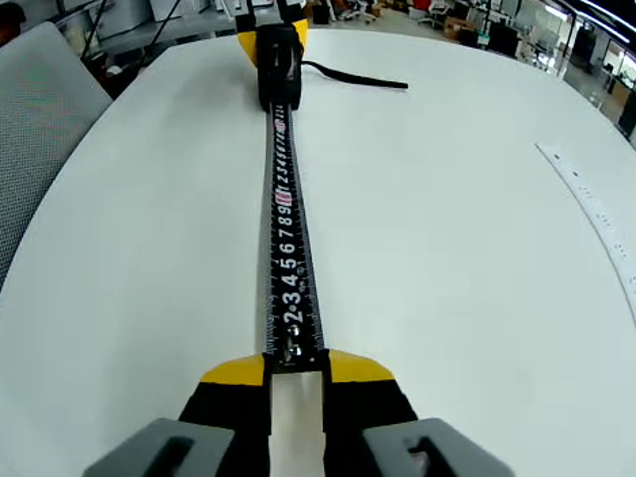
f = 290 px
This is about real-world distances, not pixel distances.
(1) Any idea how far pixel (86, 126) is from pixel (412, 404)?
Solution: It's about 0.470 m.
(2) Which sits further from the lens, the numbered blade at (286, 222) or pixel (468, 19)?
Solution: Looks like pixel (468, 19).
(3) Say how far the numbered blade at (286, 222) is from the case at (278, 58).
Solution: About 0.175 m.
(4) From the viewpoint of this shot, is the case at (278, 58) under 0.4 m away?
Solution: yes
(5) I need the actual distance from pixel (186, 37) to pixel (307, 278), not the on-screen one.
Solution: Around 1.205 m, point to point.
